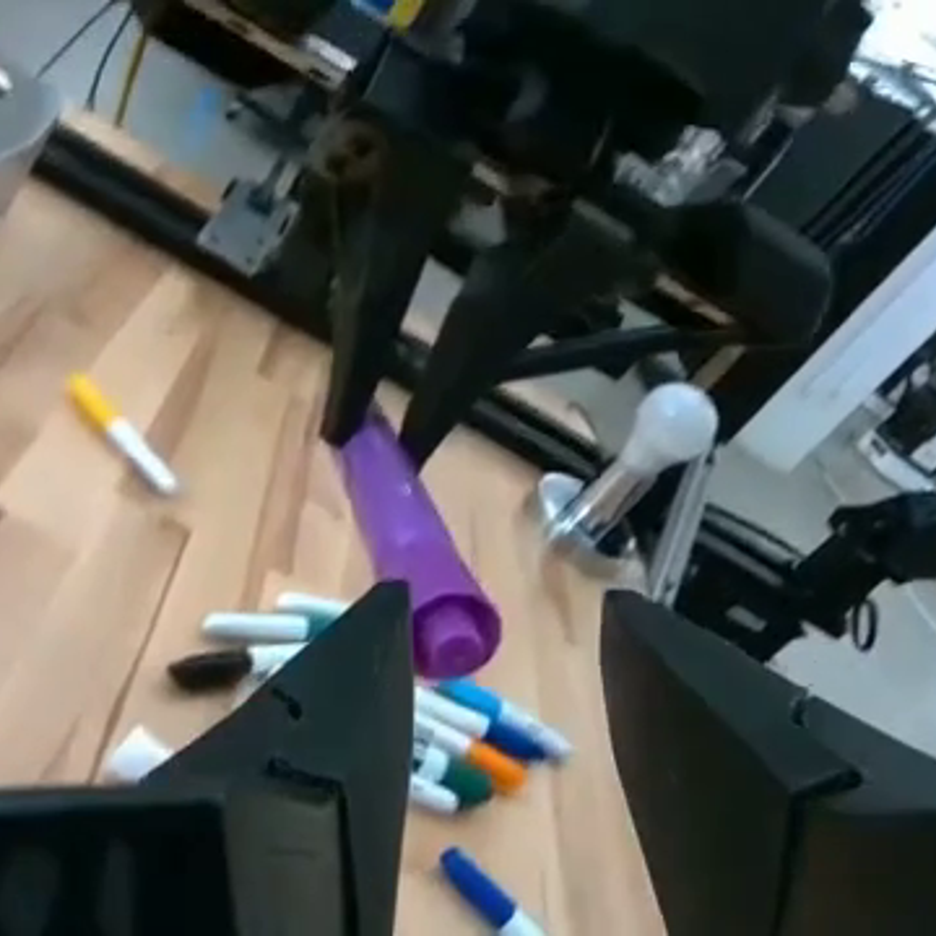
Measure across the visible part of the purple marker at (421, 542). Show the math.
Real size ≈ 1.5 cm
Endpoints: (374, 563), (448, 531)
Apparent size = √((448 − 374)² + (563 − 531)²) = 81 px
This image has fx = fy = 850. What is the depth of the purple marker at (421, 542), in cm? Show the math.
Distance = focal length × real size / apparent size = 850 × 1.5 / 81 = 15.7 cm
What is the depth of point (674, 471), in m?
0.734
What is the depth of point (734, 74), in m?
0.154
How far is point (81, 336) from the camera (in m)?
0.500
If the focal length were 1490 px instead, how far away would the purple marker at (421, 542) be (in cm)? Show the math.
Distance = focal length × real size / apparent size = 1490 × 1.5 / 81 = 27.6 cm
